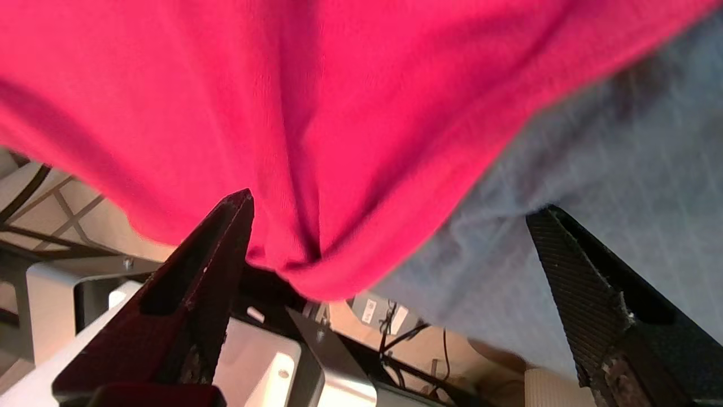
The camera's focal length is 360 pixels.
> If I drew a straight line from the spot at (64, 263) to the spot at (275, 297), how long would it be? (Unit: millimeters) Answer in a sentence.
A string stretched from the spot at (64, 263) to the spot at (275, 297) would measure 202 mm.
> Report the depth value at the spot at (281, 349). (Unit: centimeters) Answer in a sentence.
Along the camera's viewing axis, the spot at (281, 349) is 34.7 cm out.
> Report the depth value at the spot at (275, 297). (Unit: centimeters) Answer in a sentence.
From the viewpoint of this photo, the spot at (275, 297) is 40.0 cm away.
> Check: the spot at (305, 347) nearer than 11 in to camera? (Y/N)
N.
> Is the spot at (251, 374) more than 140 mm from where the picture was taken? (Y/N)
Y.
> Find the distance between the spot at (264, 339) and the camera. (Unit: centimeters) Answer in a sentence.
In this image, the depth of the spot at (264, 339) is roughly 34.6 cm.
